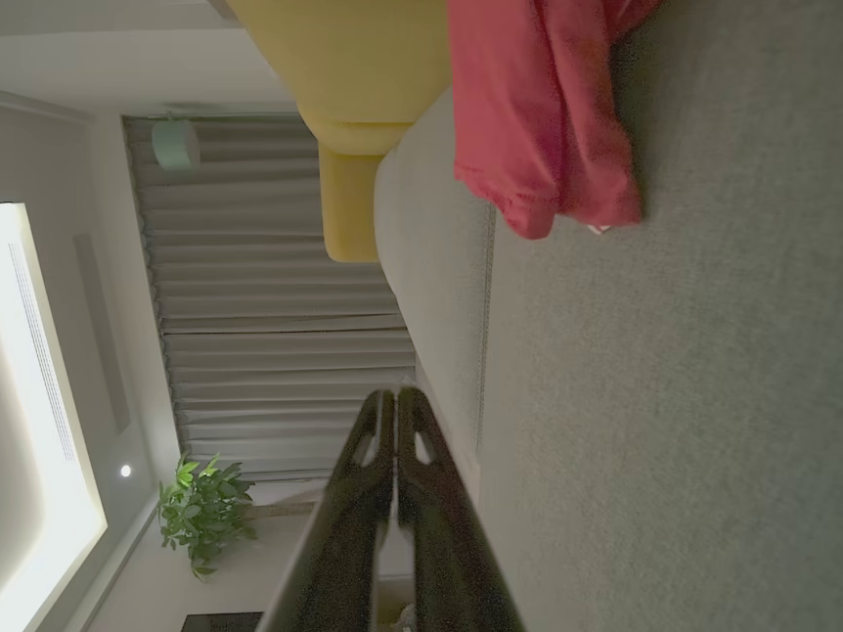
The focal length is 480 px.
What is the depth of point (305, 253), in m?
3.67
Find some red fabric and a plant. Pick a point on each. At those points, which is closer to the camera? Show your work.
Red fabric: pixel (544, 158), depth ~ 18.4 cm
Plant: pixel (205, 502), depth ~ 330.4 cm
Depths: 18.4 < 330.4
Answer: red fabric
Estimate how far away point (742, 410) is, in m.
0.14
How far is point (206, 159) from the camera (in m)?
3.42
